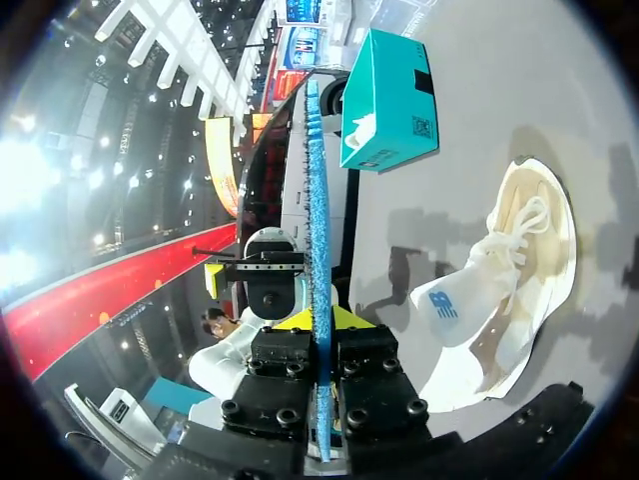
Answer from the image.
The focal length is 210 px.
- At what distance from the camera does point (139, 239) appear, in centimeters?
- 382.0 centimeters
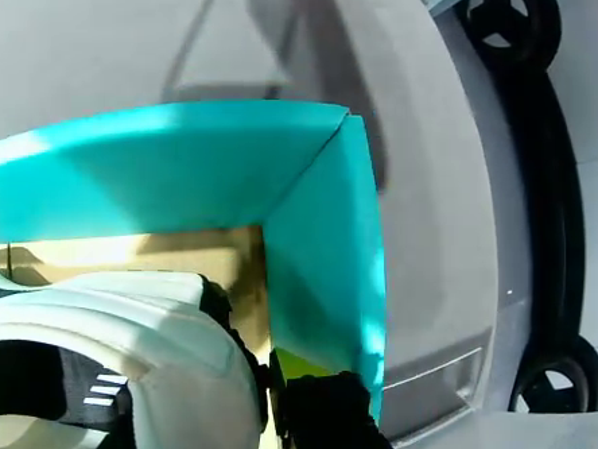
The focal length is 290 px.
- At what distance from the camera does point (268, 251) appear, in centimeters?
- 18.3 centimeters
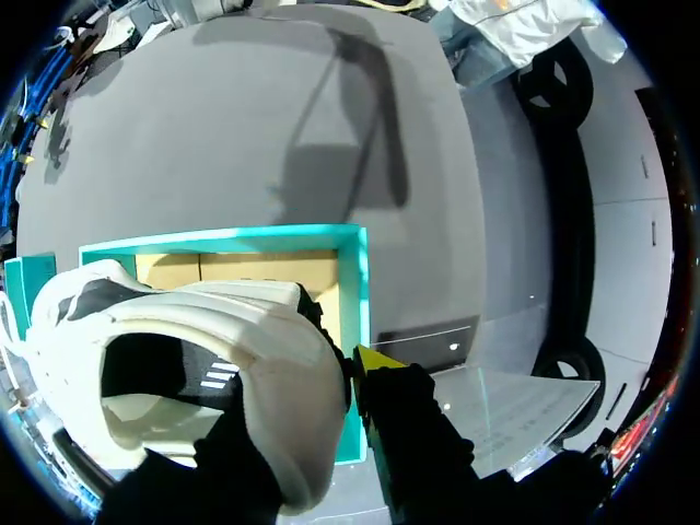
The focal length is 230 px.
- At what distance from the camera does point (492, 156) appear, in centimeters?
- 125.7 centimeters
